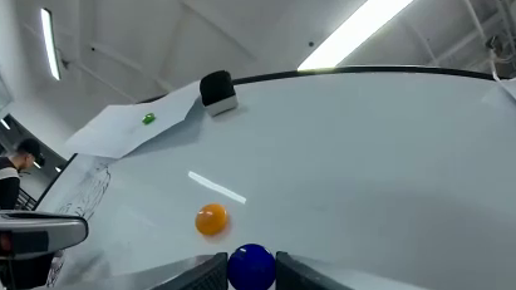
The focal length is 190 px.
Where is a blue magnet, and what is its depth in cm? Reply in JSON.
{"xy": [250, 268], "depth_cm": 10.3}
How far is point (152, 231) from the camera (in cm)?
17.3
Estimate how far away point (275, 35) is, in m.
1.999
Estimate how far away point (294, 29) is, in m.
1.887
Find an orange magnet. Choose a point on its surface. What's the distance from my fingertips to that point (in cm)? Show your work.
Where the fingertips would meet: at (241, 248), depth ≈ 10.7 cm
Orange magnet: at (211, 220), depth ≈ 15.5 cm
Forward = object depth − fingertip depth = 15.5 − 10.7 = 4.8 cm
Right of the fingertips ≈ -2.8 cm
Down from the fingertips ≈ -0.1 cm
Distance = √(forward² + right² + down²) = √(4.8² + (-2.8)² + (-0.1)²) = 5.6 cm
